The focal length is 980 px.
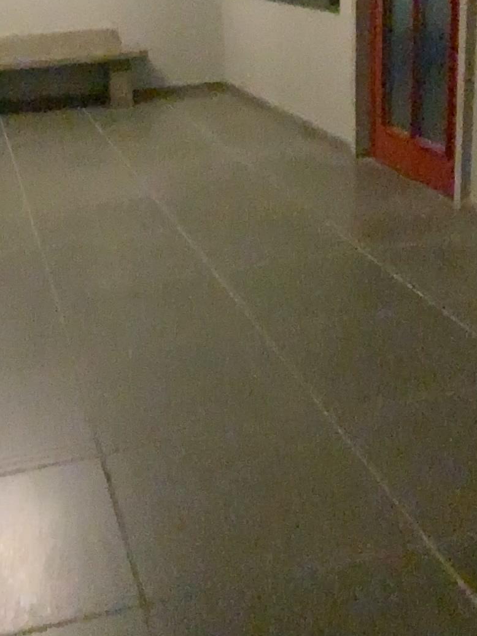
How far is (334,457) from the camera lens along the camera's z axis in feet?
8.99

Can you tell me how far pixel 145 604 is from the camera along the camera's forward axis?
221 cm

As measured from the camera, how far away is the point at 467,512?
2478 millimetres

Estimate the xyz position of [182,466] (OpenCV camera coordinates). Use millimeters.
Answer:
(-156, 407, 2724)

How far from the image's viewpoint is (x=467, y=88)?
4.56 m

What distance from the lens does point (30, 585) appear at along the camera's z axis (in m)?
2.28

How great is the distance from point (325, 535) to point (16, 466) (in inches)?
36.0

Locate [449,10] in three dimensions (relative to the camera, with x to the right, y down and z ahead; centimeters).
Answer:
(101, -147, 462)

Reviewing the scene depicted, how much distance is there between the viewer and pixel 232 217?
4792 mm

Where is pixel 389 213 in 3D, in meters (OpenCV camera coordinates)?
(0.73, -0.50, 4.71)

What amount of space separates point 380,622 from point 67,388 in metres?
1.44

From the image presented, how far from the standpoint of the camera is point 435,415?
293 cm

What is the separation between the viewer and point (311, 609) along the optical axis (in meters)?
2.17

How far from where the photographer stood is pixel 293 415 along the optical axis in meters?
2.97
